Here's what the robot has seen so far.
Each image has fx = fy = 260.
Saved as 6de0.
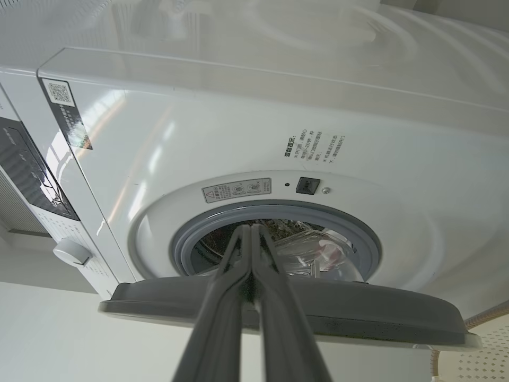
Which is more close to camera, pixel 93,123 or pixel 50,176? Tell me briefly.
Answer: Pixel 93,123, it seems.
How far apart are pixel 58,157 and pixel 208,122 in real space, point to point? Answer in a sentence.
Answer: I'd say 165 mm.
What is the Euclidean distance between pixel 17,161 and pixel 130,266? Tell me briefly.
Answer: Estimated: 226 mm.
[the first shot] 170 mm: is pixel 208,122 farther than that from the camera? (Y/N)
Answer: Y
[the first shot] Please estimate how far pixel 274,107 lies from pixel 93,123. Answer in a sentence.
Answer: I'd say 155 mm.
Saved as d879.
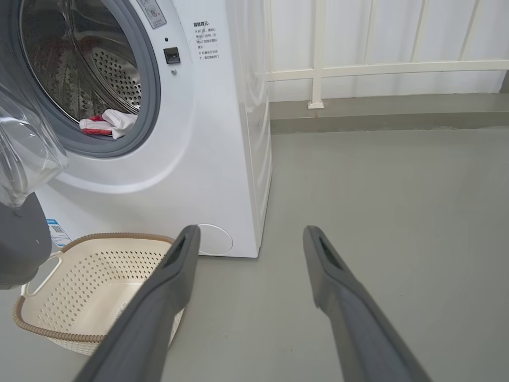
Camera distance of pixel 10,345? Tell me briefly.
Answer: 523 mm, roughly.
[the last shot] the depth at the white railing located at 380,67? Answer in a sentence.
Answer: It's 1240 mm away.
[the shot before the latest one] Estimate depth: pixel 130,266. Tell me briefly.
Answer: Approximately 420 mm.
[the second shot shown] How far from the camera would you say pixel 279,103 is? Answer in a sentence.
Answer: That's 1422 mm.
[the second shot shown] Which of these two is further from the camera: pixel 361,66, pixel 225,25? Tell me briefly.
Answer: Farther: pixel 361,66
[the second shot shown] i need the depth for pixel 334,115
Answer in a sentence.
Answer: It's 1231 mm away.
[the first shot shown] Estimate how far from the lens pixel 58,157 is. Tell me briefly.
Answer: Looks like 257 mm.
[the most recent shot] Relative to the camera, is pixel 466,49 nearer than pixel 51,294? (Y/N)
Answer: N
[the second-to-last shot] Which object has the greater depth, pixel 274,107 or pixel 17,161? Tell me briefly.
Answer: Pixel 17,161, by depth.
